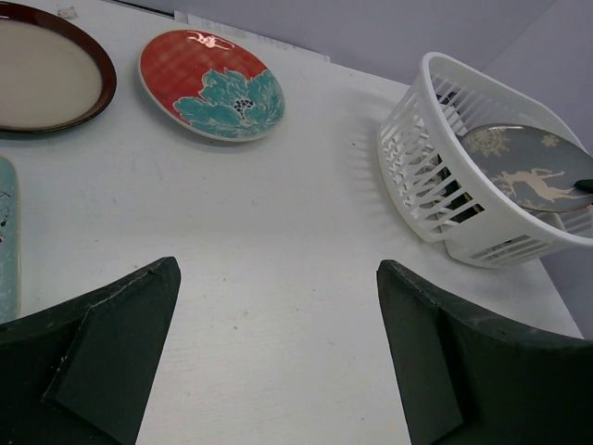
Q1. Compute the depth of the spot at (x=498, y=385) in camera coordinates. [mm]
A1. About 62 mm.

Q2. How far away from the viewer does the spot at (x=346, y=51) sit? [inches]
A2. About 30.7 in.

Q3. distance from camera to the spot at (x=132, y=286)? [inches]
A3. About 4.3 in.

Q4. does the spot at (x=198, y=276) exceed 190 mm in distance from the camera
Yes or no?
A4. Yes.

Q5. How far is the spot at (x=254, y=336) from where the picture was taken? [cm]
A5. About 39.5 cm.

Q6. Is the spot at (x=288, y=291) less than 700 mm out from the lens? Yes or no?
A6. Yes.

